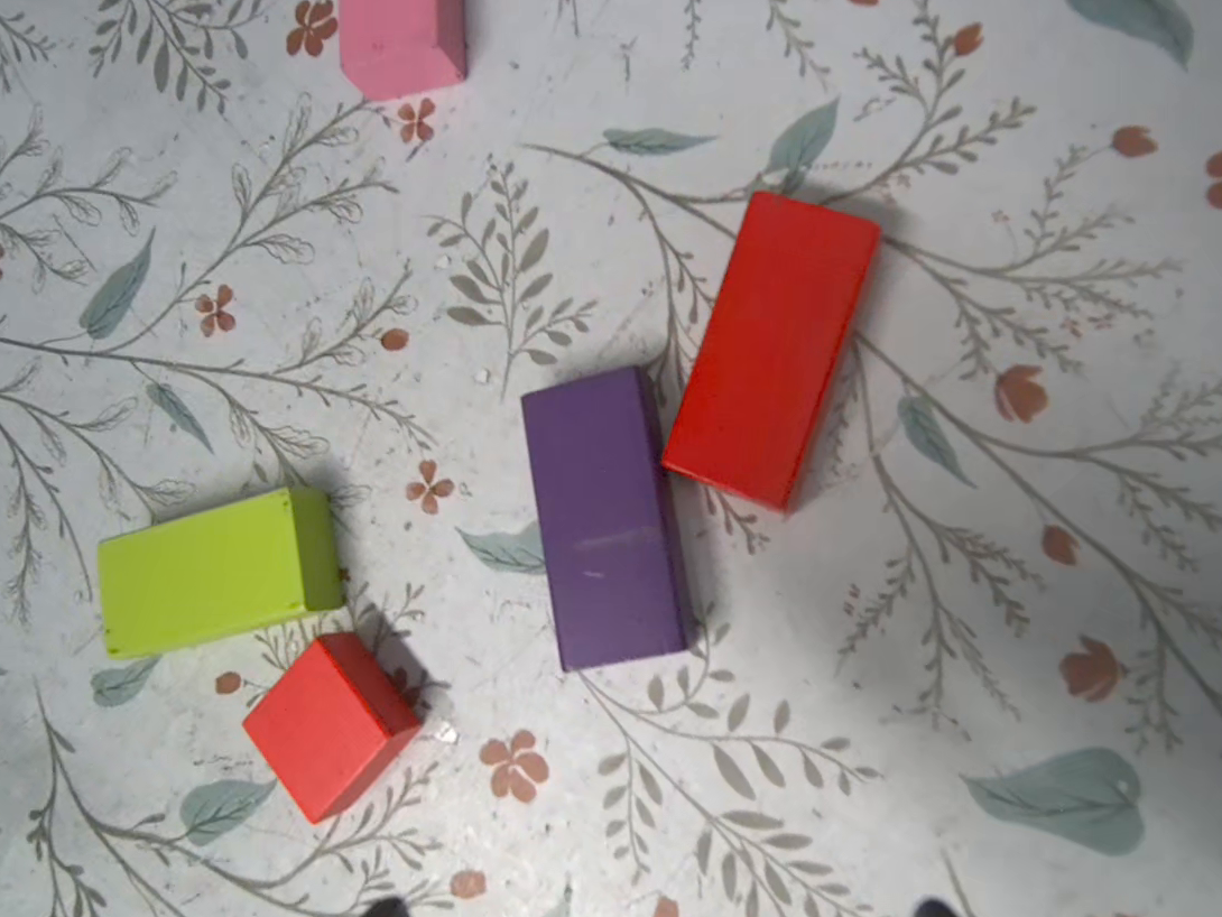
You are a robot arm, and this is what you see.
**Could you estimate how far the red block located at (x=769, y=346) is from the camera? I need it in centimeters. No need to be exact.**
Roughly 16 centimeters.

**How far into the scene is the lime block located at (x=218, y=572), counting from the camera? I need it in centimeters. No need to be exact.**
I'd estimate 19 centimeters.

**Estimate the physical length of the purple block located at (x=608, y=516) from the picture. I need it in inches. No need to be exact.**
I'd say 2 inches.

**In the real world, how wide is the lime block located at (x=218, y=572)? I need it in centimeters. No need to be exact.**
That'd be about 3 centimeters.

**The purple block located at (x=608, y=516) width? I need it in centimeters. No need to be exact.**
My estimate is 3 centimeters.

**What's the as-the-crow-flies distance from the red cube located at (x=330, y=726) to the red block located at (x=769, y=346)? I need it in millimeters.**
Straight line: 130 millimeters.

